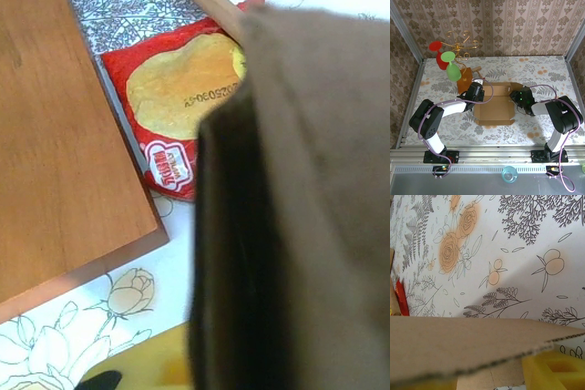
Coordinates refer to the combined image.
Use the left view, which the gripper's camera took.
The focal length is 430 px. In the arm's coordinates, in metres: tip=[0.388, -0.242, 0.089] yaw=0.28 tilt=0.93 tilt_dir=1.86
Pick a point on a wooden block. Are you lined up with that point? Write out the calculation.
Wooden block: at (12, 117)
Where the gripper would land, going straight down: (271, 341)
Gap right in the picture ≈ -0.107 m
Gap up in the picture ≈ 0.088 m
Picture right, in the arm's axes = (cos(yaw), sin(yaw)) = (cos(0.28), sin(0.28)) = (0.961, 0.276)
Picture up, in the arm's axes = (-sin(yaw), cos(yaw)) = (-0.276, 0.961)
Move = gap right × picture right + gap up × picture up = -0.107 × (0.961, 0.276) + 0.088 × (-0.276, 0.961) = (-0.127, 0.055) m
Goal = tip + move = (0.388, -0.242) + (-0.127, 0.055) = (0.261, -0.187) m
Distance to move = √((-0.127)² + 0.055²) = 0.138 m
Lined up (within 0.02 m)? 0.138 ≥ 0.02, so no
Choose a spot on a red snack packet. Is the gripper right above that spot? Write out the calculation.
Red snack packet: at (184, 108)
Where the gripper would land, going straight down: (271, 341)
Gap right in the picture ≈ -0.032 m
Gap up in the picture ≈ 0.084 m
Picture right, in the arm's axes = (cos(yaw), sin(yaw)) = (cos(0.28), sin(0.28)) = (0.961, 0.276)
Picture up, in the arm's axes = (-sin(yaw), cos(yaw)) = (-0.276, 0.961)
Move = gap right × picture right + gap up × picture up = -0.032 × (0.961, 0.276) + 0.084 × (-0.276, 0.961) = (-0.054, 0.072) m
Goal = tip + move = (0.388, -0.242) + (-0.054, 0.072) = (0.334, -0.170) m
Distance to move = √((-0.054)² + 0.072²) = 0.090 m
Lined up (within 0.02 m)? 0.090 ≥ 0.02, so no
